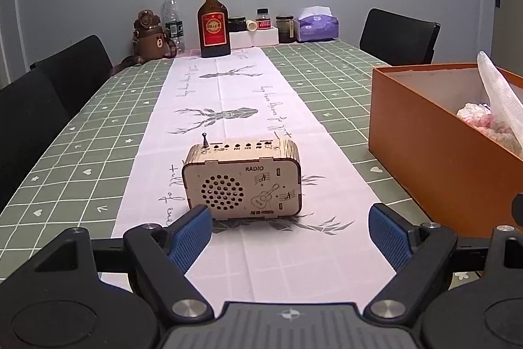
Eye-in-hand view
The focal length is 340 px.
(1) To tow the orange box @ (447, 162) further from the centre of the photo, which side of it should the rope be tied to, right or left?
A) left
B) right
Solution: B
(2) Which would be the incorrect pick if the instruction was 'take the one on the right in this view', the wooden radio or the bear-shaped flask?
A) the bear-shaped flask
B) the wooden radio
Solution: A
